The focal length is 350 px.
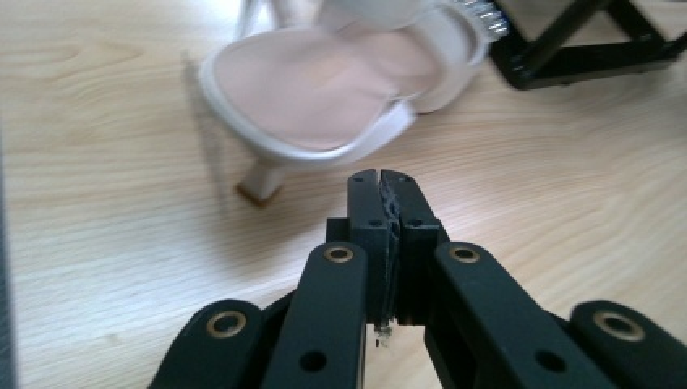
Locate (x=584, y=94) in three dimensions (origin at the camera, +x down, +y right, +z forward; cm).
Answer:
(-8.4, 20.1, 29.2)

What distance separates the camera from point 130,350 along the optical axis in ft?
0.383

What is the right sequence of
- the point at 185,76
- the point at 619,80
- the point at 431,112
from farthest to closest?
the point at 619,80
the point at 431,112
the point at 185,76

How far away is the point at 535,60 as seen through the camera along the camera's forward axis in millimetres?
245

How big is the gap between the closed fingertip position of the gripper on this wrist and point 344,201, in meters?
0.059

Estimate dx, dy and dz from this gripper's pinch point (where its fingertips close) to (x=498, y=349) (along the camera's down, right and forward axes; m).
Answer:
(0.020, 0.012, -0.061)

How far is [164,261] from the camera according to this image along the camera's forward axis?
0.433ft

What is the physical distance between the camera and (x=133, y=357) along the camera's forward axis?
11.6cm

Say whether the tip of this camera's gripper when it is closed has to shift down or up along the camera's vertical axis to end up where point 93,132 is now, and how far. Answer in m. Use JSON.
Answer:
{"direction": "up", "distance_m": 0.028}

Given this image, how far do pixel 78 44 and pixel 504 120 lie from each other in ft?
0.808

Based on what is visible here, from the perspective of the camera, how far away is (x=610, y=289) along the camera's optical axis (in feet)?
0.668

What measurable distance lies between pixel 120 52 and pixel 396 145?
14.4 centimetres

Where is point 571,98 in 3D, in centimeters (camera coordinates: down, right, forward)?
(-7.8, 18.4, 28.3)

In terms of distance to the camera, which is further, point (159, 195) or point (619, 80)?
point (619, 80)

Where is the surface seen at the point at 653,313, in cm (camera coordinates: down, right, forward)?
(7.1, 18.4, 20.7)

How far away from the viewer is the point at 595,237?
0.219 m

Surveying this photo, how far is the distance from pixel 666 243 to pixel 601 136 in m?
0.088

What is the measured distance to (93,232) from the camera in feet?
0.421

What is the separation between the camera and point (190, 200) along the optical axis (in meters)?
0.146

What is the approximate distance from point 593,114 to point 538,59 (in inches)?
3.31

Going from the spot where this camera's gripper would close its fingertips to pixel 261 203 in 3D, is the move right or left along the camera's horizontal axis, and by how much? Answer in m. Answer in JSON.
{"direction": "left", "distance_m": 0.046}

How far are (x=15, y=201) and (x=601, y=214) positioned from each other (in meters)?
0.308

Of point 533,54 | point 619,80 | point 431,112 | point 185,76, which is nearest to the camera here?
point 185,76

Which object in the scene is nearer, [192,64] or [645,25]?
[192,64]

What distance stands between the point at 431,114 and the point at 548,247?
10.4 centimetres

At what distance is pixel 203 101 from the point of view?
0.551ft
